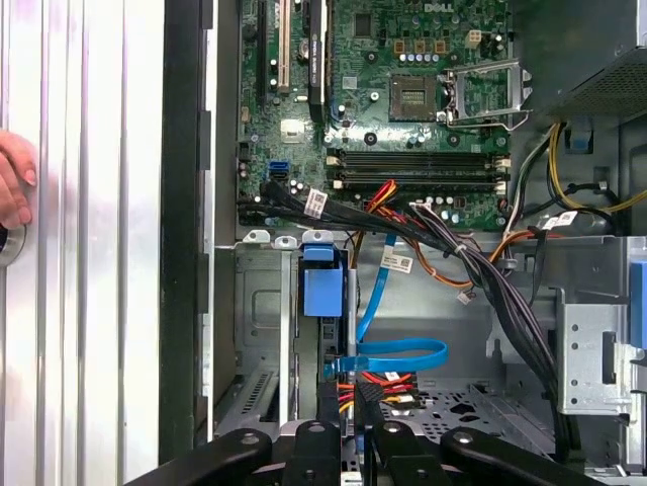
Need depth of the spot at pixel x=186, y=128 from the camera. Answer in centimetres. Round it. It's about 21 cm away.
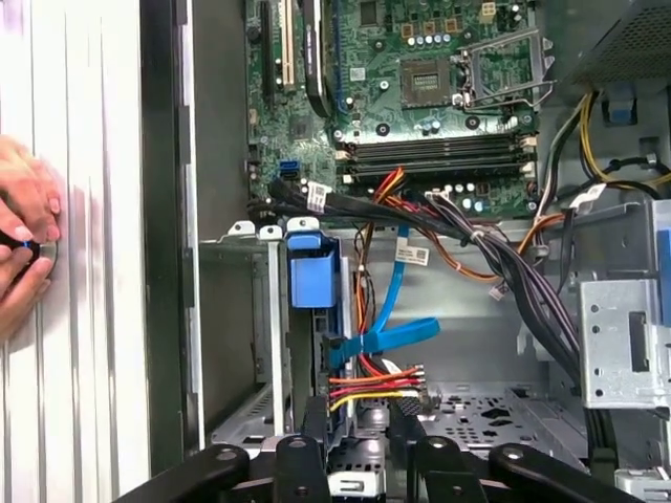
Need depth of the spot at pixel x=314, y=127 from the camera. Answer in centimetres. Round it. It's about 37 cm away.
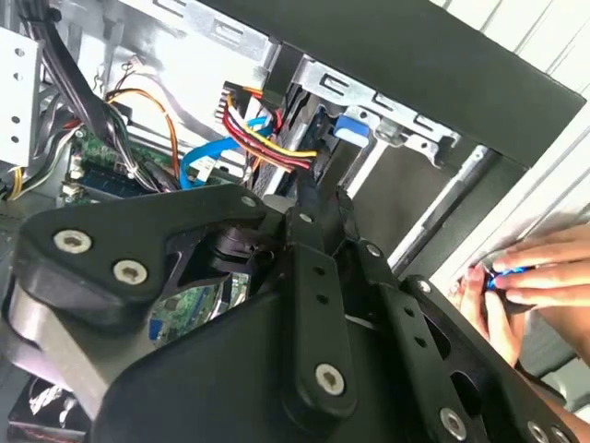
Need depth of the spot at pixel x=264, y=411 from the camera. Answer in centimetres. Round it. It's about 6 cm away.
